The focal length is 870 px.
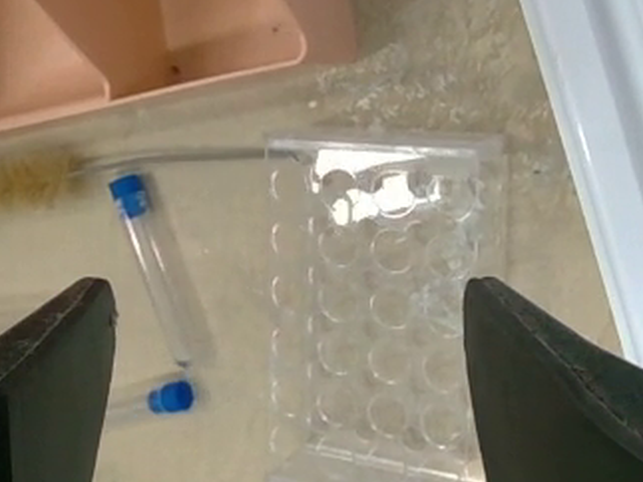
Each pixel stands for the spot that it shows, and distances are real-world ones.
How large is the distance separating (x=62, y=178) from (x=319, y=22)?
157mm

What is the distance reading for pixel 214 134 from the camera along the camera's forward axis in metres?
0.345

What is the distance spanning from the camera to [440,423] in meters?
0.321

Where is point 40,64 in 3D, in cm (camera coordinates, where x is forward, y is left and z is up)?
(34.6, 11.5, 7.2)

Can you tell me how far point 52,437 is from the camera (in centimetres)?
11.1

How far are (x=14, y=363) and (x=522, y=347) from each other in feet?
0.207

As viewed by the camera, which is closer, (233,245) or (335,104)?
(335,104)

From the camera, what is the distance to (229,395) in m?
0.362

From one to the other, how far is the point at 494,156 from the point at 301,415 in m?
0.129

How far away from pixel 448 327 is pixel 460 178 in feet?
0.178

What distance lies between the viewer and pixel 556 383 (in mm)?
99

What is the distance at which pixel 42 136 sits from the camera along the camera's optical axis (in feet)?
1.256

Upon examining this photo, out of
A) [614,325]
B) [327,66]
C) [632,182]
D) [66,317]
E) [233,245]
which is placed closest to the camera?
[66,317]

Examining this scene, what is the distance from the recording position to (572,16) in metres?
0.263

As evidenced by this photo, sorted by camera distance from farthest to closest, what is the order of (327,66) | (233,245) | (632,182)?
(233,245)
(327,66)
(632,182)

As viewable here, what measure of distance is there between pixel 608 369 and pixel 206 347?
10.85 inches

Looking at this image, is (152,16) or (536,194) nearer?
(536,194)

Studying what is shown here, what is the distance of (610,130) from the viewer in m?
0.263

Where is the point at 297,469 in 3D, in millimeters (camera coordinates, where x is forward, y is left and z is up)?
(353, 10, -92)

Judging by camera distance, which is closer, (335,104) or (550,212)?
(550,212)

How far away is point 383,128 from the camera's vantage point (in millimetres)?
313

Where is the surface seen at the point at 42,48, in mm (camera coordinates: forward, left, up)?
(345, 113, 78)

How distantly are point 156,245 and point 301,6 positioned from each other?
13.7cm
